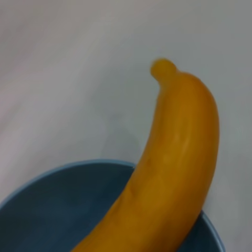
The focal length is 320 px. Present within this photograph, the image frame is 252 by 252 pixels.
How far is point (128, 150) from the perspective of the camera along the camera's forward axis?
288 millimetres

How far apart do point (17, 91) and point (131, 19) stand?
0.163 m

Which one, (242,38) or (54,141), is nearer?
(54,141)

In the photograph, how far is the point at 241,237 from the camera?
233 millimetres

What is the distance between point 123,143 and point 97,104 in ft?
0.183

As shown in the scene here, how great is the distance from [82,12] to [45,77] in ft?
0.380

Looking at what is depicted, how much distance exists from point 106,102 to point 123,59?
64mm

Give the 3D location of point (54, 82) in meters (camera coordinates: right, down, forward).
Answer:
(-0.078, -0.048, 0.352)

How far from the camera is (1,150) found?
308mm

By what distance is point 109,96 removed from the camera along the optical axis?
1.079 feet

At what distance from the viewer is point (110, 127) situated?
1.005 ft

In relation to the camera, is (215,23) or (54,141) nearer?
(54,141)

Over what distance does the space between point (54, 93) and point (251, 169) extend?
210 mm

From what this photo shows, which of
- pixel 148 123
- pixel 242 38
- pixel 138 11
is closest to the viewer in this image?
pixel 148 123

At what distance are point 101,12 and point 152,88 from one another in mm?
149

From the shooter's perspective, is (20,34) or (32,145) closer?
(32,145)

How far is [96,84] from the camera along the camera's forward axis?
34.1cm

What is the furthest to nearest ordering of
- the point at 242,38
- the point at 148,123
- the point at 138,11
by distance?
the point at 138,11 > the point at 242,38 > the point at 148,123

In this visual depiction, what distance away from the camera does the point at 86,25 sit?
40.2cm

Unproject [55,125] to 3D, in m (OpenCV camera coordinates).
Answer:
(-0.070, -0.001, 0.317)

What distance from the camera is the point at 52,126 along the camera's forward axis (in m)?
0.316

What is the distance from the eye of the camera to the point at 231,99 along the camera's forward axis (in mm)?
306

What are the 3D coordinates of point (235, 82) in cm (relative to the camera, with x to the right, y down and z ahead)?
(11.0, -4.4, 31.8)
